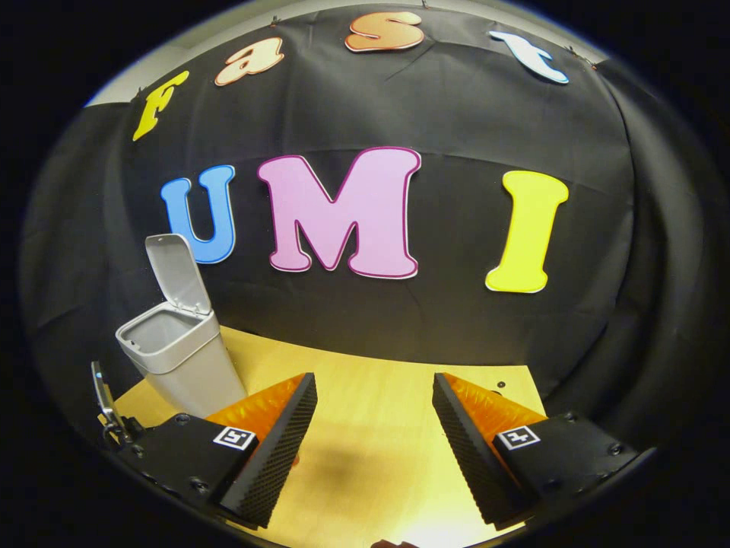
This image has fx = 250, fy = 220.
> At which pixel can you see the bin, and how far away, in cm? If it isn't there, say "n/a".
(179, 358), 35 centimeters
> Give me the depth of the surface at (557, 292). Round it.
approximately 51 centimeters
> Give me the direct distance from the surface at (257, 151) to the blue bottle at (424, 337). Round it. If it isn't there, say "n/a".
n/a
